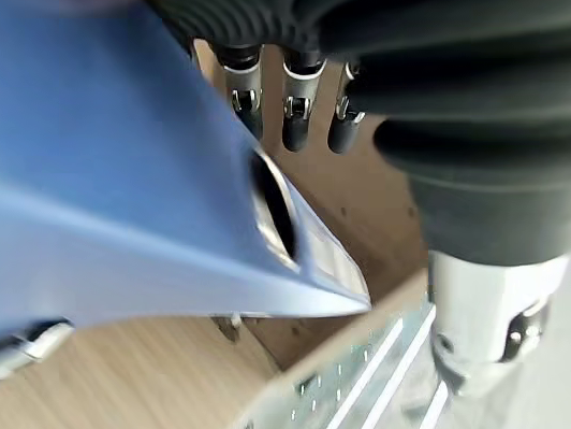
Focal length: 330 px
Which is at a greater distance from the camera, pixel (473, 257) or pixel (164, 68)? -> pixel (473, 257)
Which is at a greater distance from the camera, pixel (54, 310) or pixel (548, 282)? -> pixel (548, 282)
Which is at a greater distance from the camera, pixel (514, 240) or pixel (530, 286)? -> pixel (530, 286)
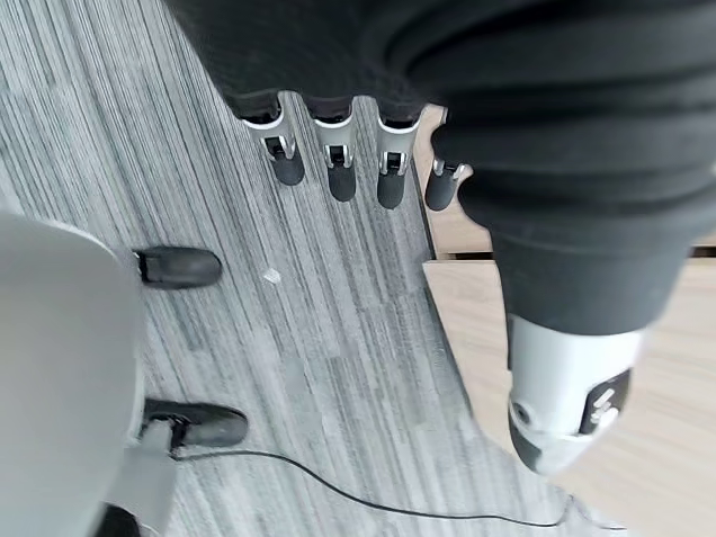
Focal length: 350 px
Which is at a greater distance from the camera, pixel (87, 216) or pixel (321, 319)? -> pixel (321, 319)
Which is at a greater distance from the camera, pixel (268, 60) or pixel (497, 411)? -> pixel (497, 411)
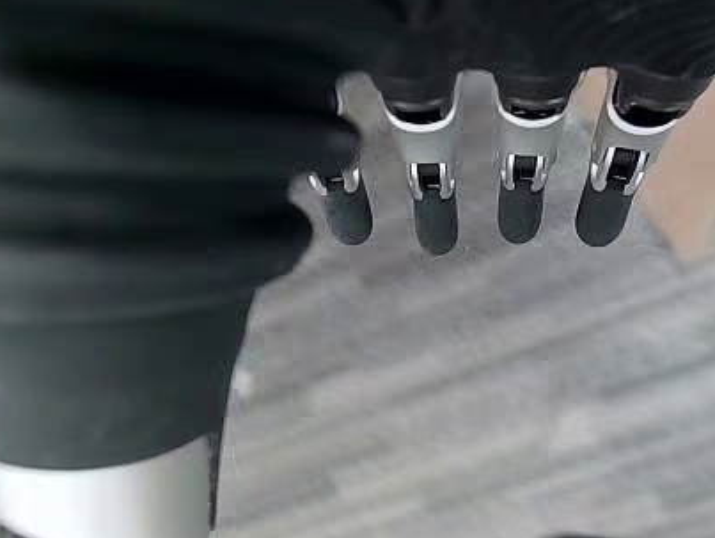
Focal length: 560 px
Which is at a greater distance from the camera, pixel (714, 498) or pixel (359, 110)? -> pixel (359, 110)
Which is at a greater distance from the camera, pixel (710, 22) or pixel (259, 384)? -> pixel (259, 384)
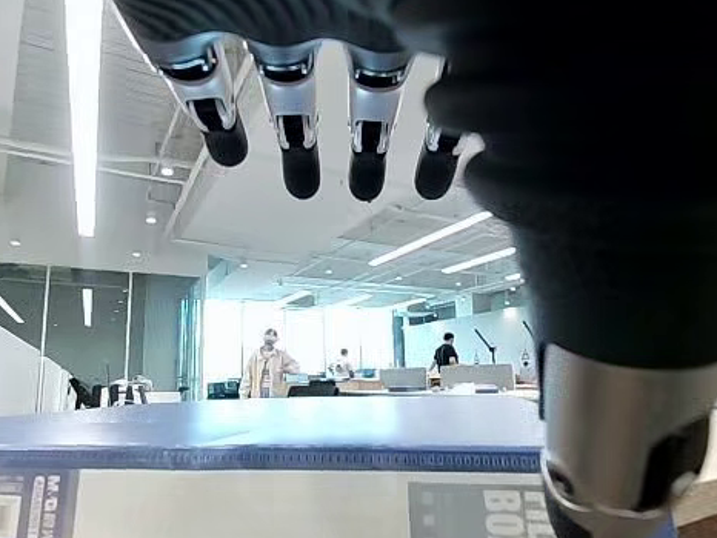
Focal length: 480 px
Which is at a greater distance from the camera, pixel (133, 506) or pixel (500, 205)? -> pixel (133, 506)
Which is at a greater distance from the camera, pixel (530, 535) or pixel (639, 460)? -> pixel (530, 535)
